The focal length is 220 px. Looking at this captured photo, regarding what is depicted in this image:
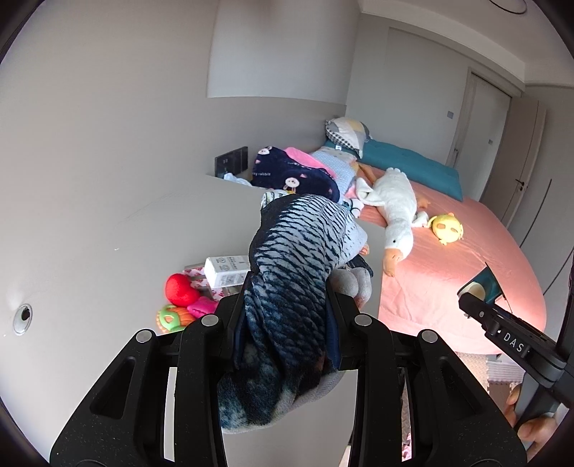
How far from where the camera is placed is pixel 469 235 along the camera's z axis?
1.10m

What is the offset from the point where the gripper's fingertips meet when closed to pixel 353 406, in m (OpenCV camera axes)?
(0.069, 0.154, 0.042)

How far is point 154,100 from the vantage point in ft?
1.10

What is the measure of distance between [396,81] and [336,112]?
1.13m

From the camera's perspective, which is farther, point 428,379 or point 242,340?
point 242,340

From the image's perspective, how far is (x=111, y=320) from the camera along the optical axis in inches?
7.91

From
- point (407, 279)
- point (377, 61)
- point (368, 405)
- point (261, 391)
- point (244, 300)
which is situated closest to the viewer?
point (368, 405)

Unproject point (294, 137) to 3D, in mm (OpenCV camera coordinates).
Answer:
(33, -503, 1157)

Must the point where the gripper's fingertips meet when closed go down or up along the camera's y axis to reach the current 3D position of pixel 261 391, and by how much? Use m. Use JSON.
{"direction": "down", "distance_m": 0.029}

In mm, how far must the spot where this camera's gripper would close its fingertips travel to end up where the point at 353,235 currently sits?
50

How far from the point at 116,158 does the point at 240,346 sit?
0.42 meters

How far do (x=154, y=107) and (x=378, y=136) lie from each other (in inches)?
113.55

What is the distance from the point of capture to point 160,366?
2.39 inches

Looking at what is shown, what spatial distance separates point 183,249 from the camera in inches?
13.22

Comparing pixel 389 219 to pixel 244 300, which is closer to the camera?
pixel 244 300

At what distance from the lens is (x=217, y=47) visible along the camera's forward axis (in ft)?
1.34

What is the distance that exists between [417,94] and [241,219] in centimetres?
298.0

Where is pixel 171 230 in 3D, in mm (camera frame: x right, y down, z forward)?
(-217, 3, 370)

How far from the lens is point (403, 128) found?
2.43 meters

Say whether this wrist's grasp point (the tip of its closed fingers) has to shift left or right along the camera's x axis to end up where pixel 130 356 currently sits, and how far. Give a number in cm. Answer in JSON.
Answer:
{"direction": "left", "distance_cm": 5.5}

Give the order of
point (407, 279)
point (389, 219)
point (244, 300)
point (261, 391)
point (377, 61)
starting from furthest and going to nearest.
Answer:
point (377, 61) → point (389, 219) → point (407, 279) → point (244, 300) → point (261, 391)

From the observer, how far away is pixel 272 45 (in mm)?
618

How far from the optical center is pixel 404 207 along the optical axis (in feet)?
3.25

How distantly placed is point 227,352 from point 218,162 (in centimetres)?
63.1

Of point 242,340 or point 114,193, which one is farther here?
point 114,193

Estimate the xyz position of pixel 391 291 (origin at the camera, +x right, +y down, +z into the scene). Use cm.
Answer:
(43.9, 26.7, 84.8)

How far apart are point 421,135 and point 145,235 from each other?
3.15 meters
